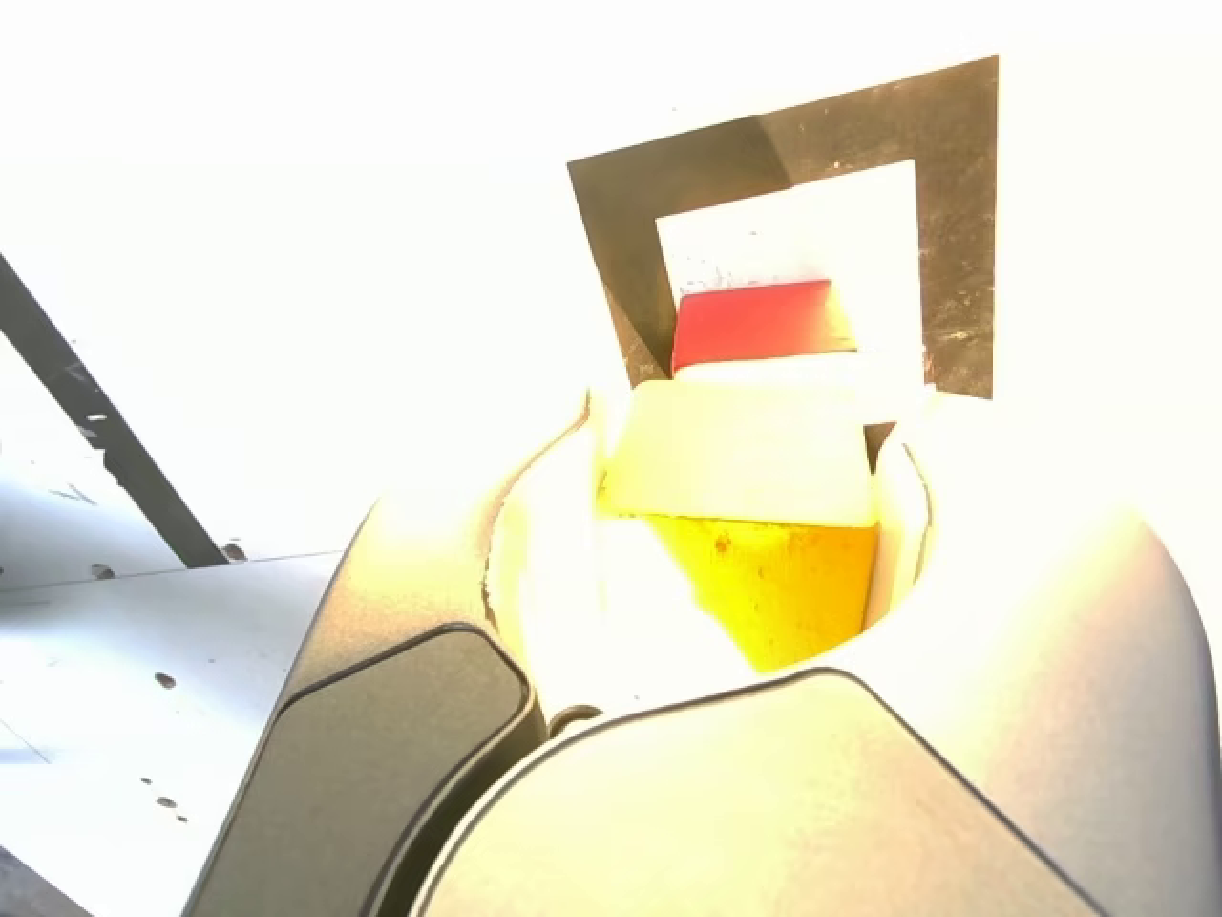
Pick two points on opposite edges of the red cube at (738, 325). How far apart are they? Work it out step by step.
Physical span ≈ 3.9 cm
Opposite edges: (675, 333), (843, 313)
Span in the image = √((843 − 675)² + (333 − 313)²) = 169 px
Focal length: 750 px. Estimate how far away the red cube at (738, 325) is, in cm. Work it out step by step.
Distance from the camera = focal length × physical span / span in the image = 750 × 3.9 / 169 = 17.3 cm
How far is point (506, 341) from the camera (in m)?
0.211
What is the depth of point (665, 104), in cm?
17.0
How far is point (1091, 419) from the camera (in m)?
0.201
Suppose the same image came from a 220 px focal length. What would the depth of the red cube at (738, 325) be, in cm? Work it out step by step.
Distance from the camera = focal length × physical span / span in the image = 220 × 3.9 / 169 = 5.1 cm
